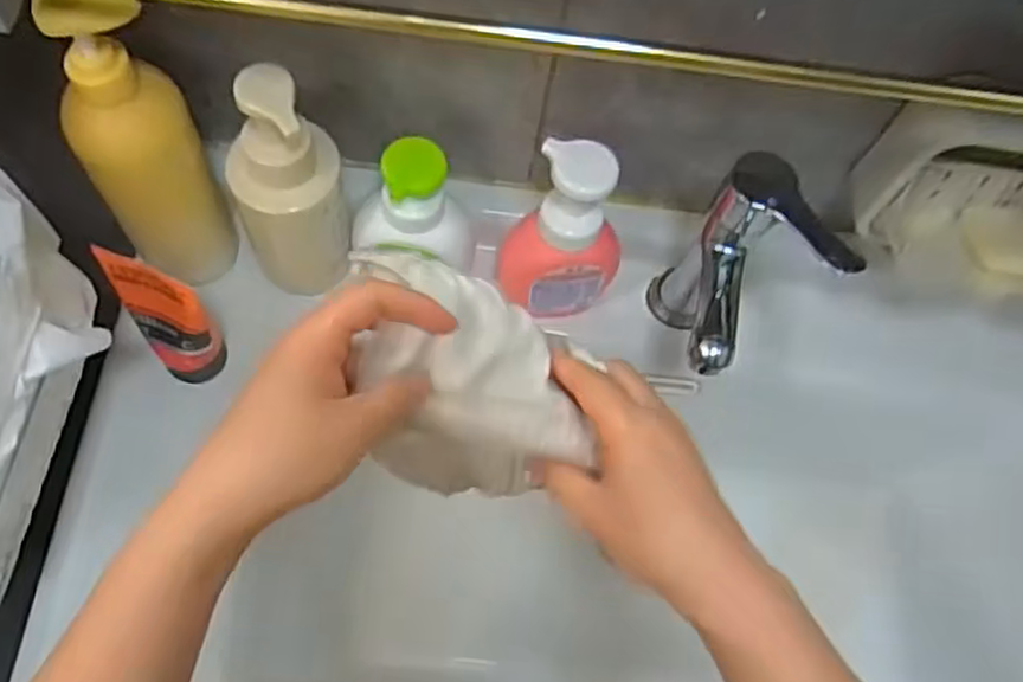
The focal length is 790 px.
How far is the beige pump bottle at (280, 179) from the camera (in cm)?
53.2
